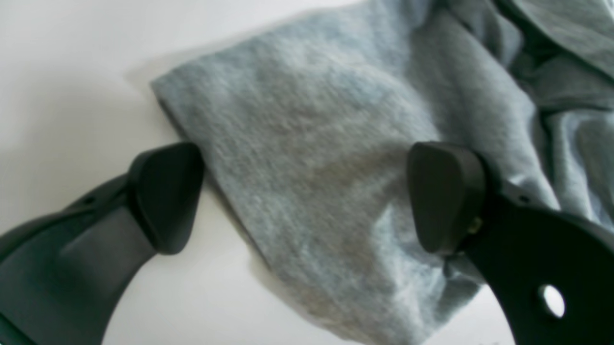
In this image, the depth of the spot at pixel (184, 282) is roughly 12.2 centimeters.
The distance from the camera to the spot at pixel (398, 261) comes out to 10.8 centimeters.
The spot at pixel (227, 36) appears at a camera distance of 13.0 centimeters.
The distance from the camera to the spot at pixel (328, 26) comes out to 13.7 centimeters.
The distance between the lens and the spot at pixel (413, 107) is 11.4 centimeters.
The distance from the camera to the spot at pixel (188, 298) comes out to 12.2 centimeters.
The distance between the lens and the spot at pixel (370, 329) is 12.4 centimeters.
